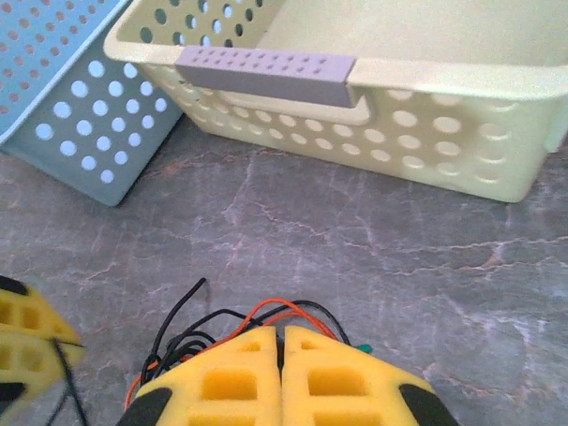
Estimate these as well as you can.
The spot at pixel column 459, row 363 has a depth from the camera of 13.8 centimeters.
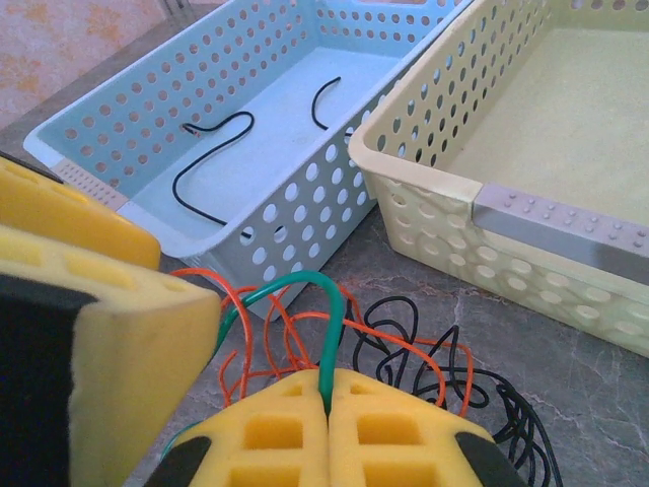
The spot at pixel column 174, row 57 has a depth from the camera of 31.7 centimeters.
